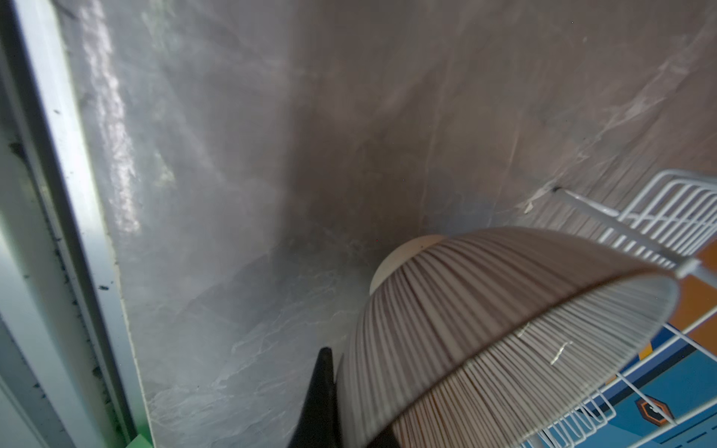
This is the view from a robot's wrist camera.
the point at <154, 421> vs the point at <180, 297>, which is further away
point at <154, 421>
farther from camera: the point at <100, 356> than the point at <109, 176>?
yep
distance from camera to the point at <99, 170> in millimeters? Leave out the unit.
68
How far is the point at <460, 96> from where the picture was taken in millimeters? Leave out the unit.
94
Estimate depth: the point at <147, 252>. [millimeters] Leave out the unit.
85
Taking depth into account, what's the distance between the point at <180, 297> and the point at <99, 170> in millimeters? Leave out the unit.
51
